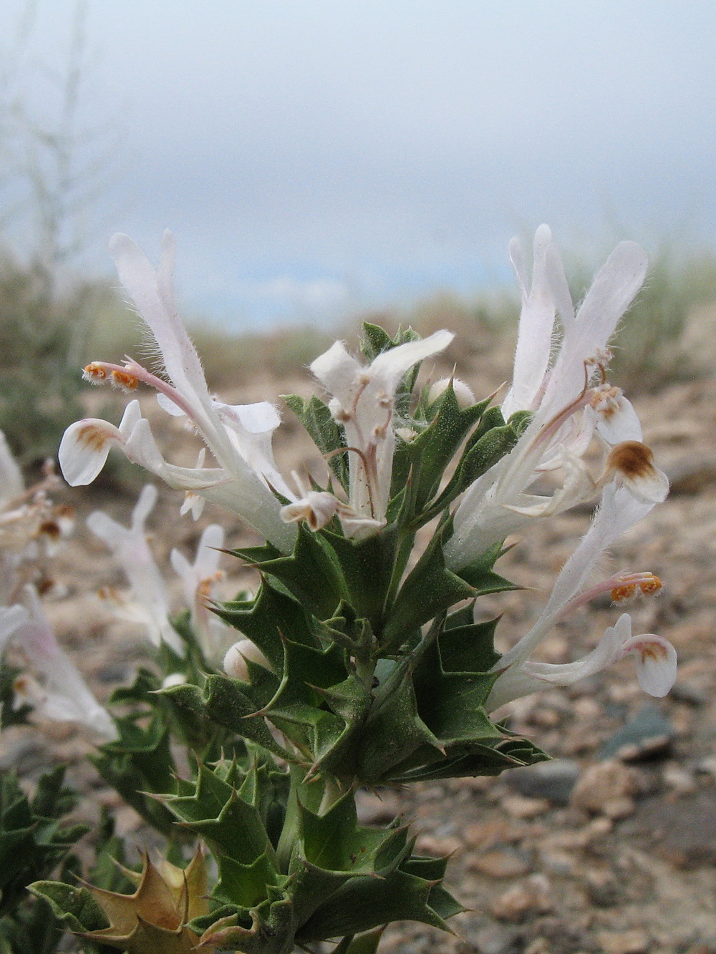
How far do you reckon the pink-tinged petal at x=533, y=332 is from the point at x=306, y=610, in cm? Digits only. 3.6
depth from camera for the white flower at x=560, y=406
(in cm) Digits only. 12.8
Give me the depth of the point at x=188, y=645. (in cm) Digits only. 16.2
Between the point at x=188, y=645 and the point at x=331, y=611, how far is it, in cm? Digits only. 3.9
